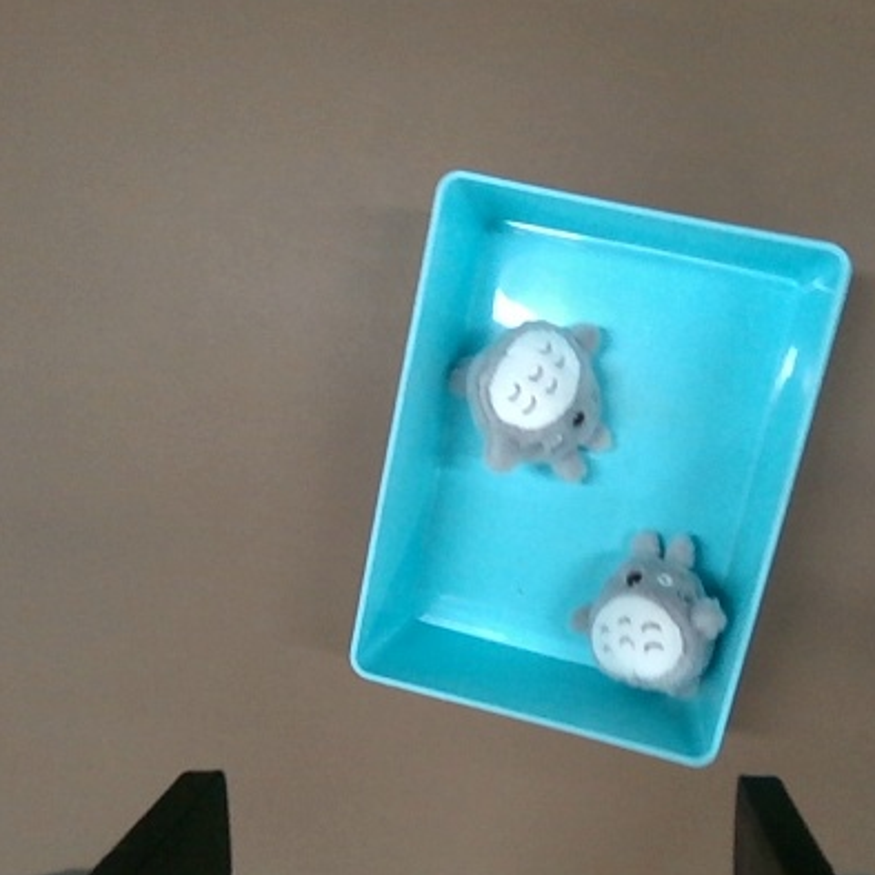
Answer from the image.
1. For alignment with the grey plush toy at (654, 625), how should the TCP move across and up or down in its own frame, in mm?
right by 84 mm, down by 49 mm
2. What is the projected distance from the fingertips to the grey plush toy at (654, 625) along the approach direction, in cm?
roughly 37.4 cm
